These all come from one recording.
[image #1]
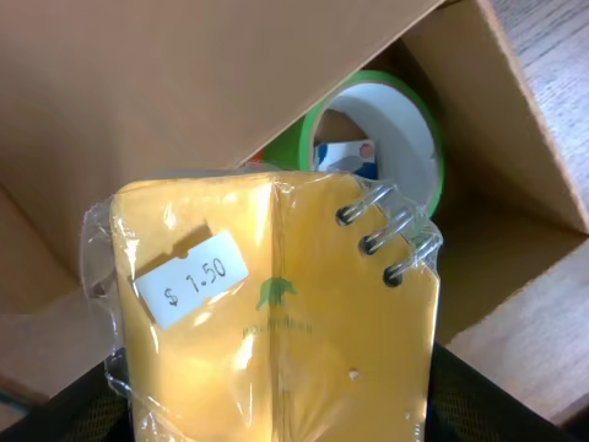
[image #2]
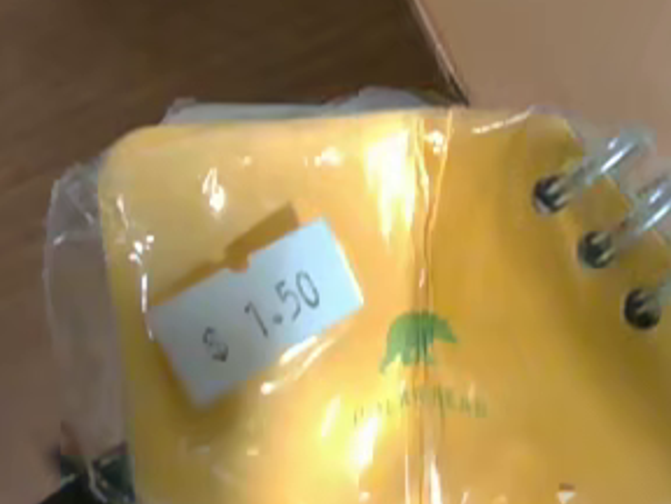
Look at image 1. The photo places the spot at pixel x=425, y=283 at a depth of 78 mm.
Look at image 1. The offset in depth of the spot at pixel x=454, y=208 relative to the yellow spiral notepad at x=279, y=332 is 191 mm.
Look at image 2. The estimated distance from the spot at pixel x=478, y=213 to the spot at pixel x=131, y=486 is 44 mm.
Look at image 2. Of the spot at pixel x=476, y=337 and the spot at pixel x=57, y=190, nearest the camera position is the spot at pixel x=476, y=337.
